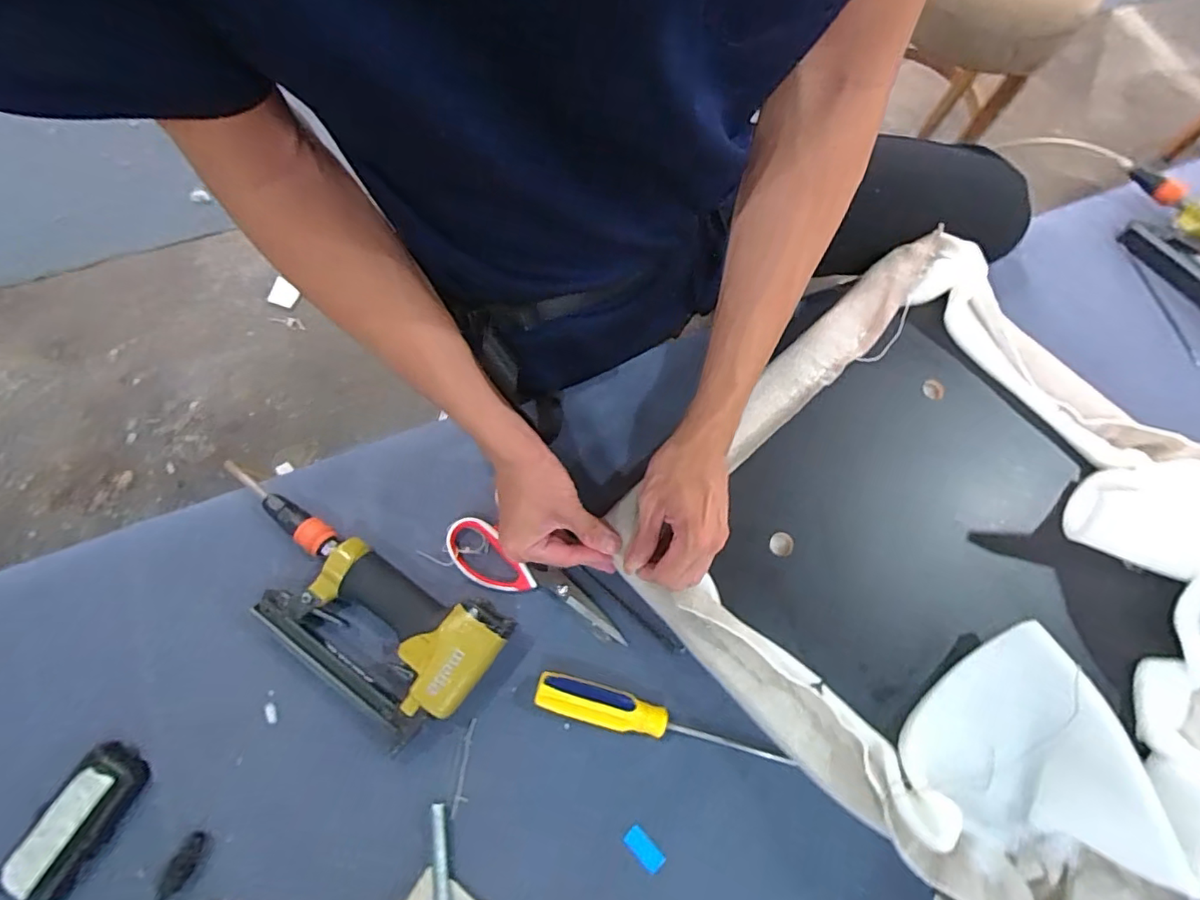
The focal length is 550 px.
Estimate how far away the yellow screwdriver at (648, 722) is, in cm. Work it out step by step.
Edge pixels: (535, 689), (791, 760)
True size across the line of sight ≈ 22.8 cm
Apparent size = √((791 − 535)² + (760 − 689)²) = 266 px
Distance from the camera = focal length × true size / apparent size = 550 × 22.8 / 266 = 47.1 cm
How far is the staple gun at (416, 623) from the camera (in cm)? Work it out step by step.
Edge pixels: (261, 501), (513, 632)
True size across the line of sight ≈ 25.0 cm
Apparent size = √((513 − 261)² + (632 − 501)²) = 284 px
Distance from the camera = focal length × true size / apparent size = 550 × 25.0 / 284 = 48.4 cm
